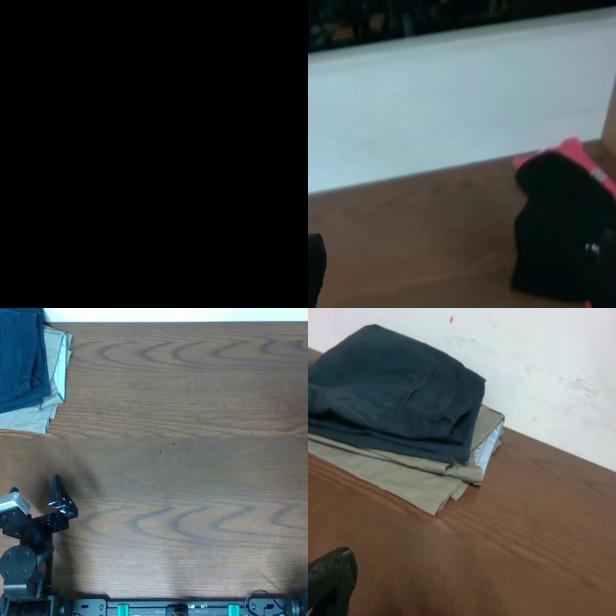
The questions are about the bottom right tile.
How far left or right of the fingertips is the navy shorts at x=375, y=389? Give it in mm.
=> 168 mm to the left
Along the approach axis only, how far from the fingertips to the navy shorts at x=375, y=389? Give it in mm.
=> 345 mm
